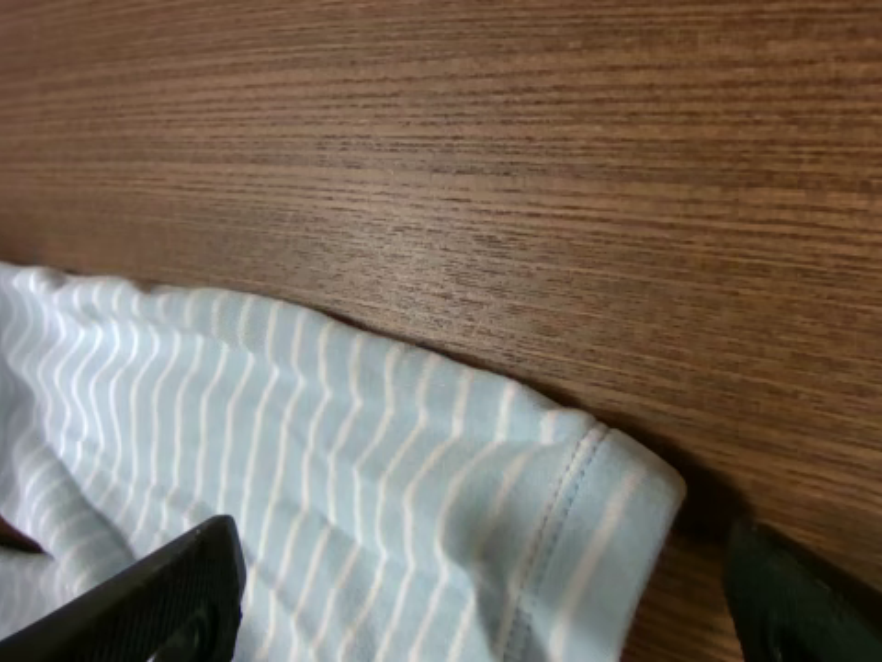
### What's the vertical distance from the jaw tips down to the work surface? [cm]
3.4

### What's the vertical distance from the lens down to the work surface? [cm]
11.9

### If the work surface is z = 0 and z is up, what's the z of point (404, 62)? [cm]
0.0

